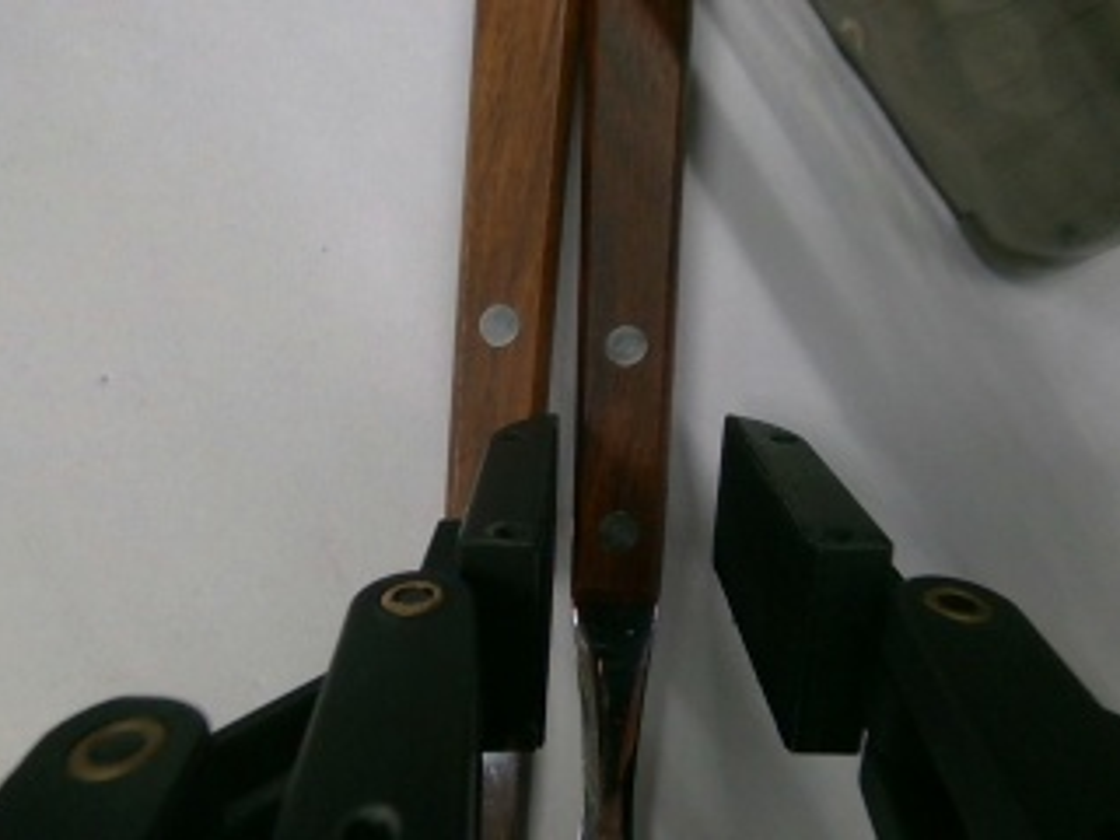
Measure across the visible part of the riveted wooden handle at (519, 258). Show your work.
Actual size ≈ 1.4 cm
Opposite edges: (464, 255), (555, 261)
Apparent size = sqrt((555 - 464)^2 + (261 - 255)^2) = 91 px
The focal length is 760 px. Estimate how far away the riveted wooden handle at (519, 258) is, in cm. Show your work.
Depth = focal length * actual size / apparent size = 760 * 1.4 / 91 = 11.7 cm
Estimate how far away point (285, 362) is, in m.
0.122
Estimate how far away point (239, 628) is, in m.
0.120
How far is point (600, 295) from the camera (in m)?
0.109
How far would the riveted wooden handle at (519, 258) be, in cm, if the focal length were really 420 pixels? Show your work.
Depth = focal length * actual size / apparent size = 420 * 1.4 / 91 = 6.5 cm
